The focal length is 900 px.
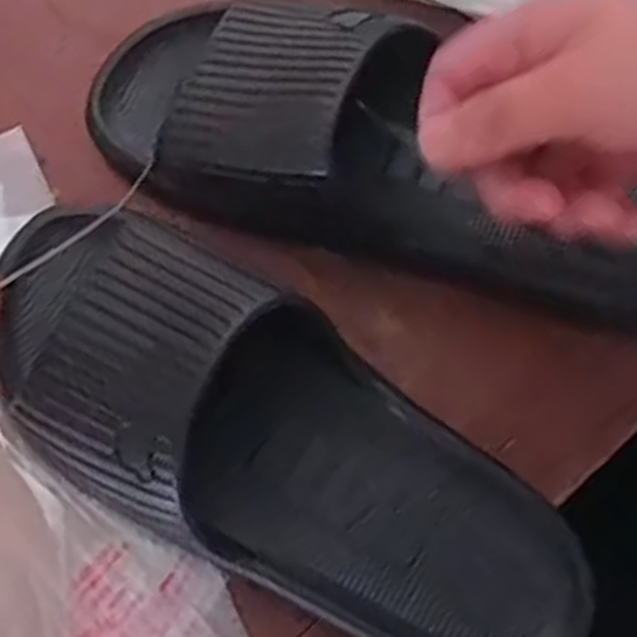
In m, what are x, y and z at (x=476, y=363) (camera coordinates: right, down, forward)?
(0.071, 0.020, 0.400)

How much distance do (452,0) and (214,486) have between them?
0.829ft

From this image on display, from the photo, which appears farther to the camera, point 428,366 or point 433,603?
point 428,366

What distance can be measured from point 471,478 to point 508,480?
0.049ft

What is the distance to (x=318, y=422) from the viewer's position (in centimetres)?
36.8

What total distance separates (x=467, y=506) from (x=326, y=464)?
0.191ft

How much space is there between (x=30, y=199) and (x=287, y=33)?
144mm

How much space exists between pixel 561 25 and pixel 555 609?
0.216 metres

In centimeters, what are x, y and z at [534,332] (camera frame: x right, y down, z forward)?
(9.6, 0.6, 40.0)

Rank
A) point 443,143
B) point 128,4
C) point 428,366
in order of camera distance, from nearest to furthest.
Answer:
1. point 443,143
2. point 428,366
3. point 128,4

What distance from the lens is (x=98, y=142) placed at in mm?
422

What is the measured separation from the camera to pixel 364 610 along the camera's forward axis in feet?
1.143

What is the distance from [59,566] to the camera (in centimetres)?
37.2

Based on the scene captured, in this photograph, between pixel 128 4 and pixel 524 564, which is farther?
pixel 128 4

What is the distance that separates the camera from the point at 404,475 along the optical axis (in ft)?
1.185

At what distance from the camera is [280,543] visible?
357 mm

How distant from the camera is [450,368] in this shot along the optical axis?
0.401m

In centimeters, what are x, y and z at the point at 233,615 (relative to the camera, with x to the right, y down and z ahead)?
(-3.4, 12.0, 36.9)

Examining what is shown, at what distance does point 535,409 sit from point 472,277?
0.065 meters

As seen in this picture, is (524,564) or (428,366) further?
(428,366)

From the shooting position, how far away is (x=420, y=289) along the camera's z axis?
0.404 meters

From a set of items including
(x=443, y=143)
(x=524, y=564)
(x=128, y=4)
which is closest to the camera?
(x=443, y=143)

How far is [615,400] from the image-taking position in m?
0.393
